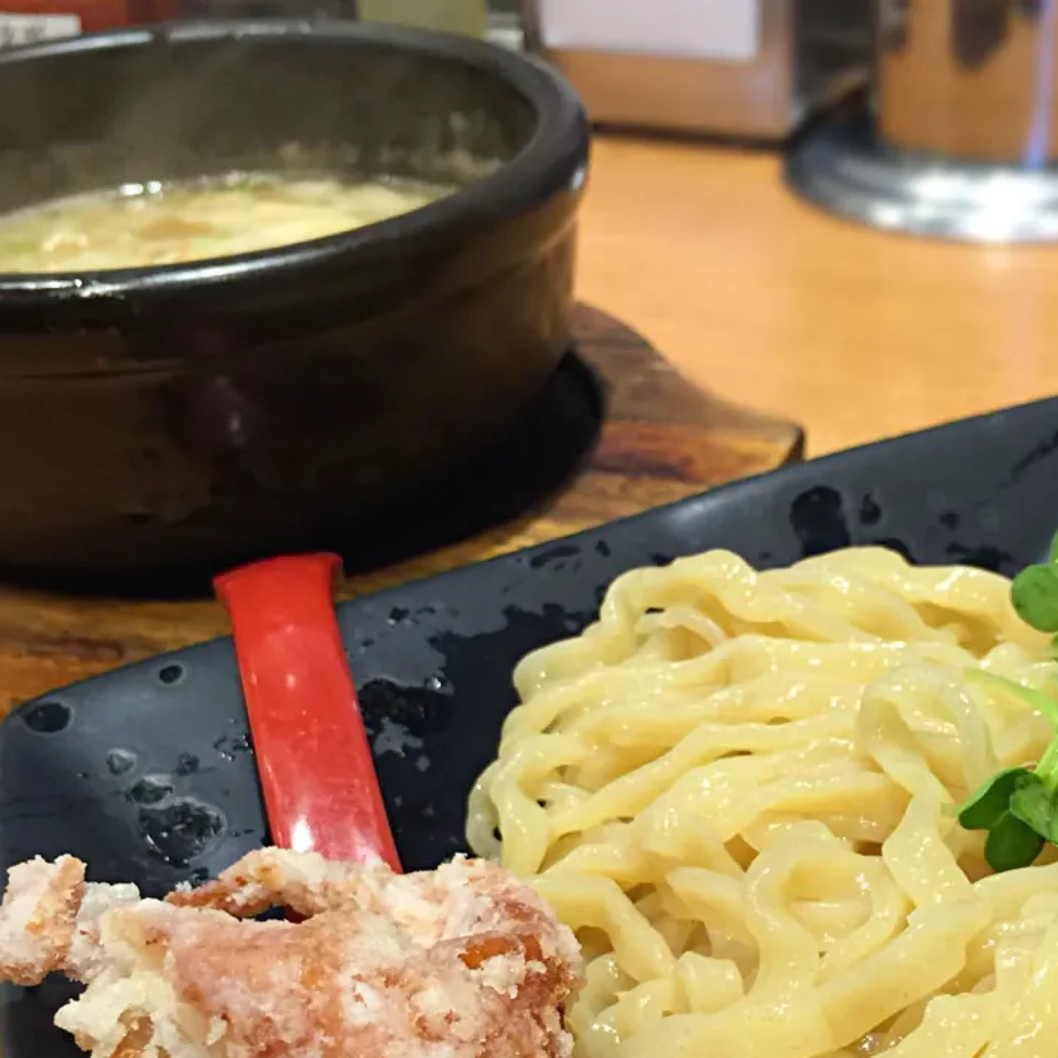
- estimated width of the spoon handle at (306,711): 1.5 cm
